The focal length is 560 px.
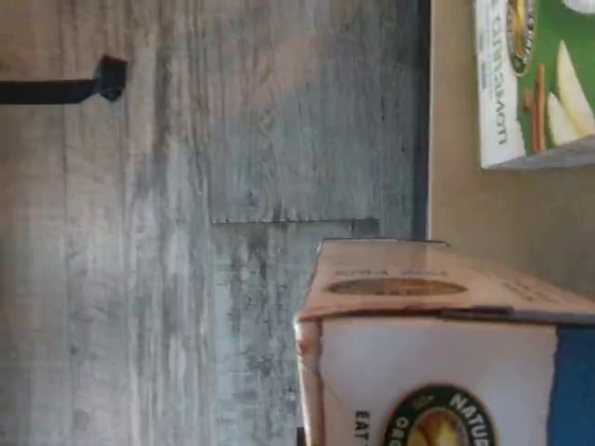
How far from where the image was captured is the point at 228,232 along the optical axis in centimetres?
44.0

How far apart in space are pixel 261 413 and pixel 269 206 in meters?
0.16

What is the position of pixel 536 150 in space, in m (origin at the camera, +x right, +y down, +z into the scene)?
(0.106, -0.038, 0.259)

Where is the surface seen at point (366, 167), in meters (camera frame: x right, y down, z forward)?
(0.047, -0.051, 0.433)

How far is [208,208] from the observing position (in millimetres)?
440

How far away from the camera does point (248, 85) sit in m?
0.44

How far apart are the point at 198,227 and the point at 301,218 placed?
8.2 cm

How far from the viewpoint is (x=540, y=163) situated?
0.30 meters

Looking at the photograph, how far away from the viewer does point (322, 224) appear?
436mm

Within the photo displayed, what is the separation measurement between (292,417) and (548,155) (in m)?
0.28

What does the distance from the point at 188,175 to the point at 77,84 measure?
114 mm

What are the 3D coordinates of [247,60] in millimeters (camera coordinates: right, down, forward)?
(-45, -134, 437)

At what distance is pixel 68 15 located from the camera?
1.464ft

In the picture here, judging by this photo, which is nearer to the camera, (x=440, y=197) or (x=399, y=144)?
(x=440, y=197)

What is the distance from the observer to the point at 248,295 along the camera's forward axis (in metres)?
0.44

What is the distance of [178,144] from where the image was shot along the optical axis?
44.1cm

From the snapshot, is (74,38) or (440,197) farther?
(74,38)

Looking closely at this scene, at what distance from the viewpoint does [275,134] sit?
1.432ft

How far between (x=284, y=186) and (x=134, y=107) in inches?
5.28

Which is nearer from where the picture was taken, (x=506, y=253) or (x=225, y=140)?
(x=506, y=253)

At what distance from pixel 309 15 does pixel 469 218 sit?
0.672ft
